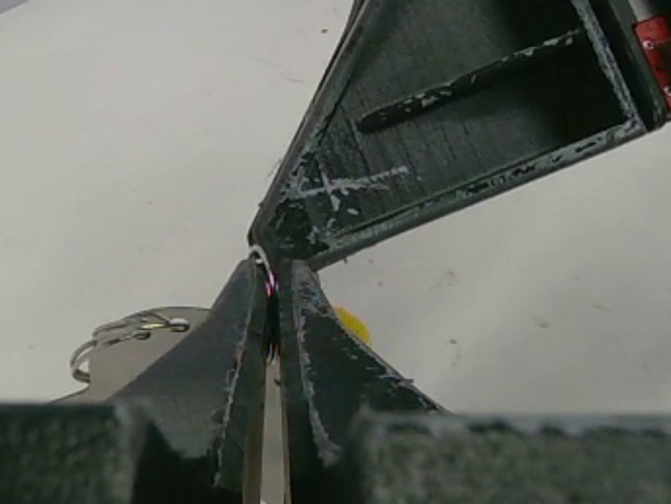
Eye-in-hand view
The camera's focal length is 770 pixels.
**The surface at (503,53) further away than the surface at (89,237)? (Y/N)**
N

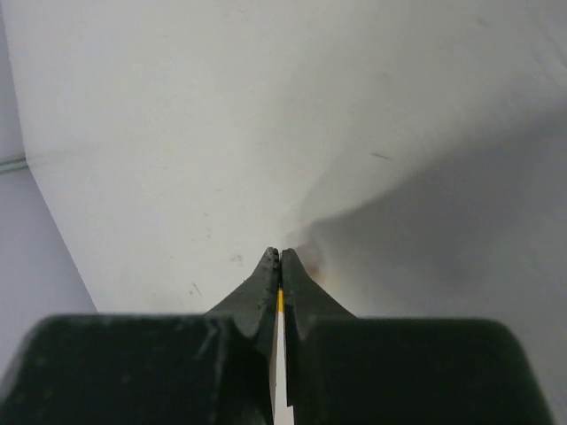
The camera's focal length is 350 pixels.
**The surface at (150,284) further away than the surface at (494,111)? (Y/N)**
Y

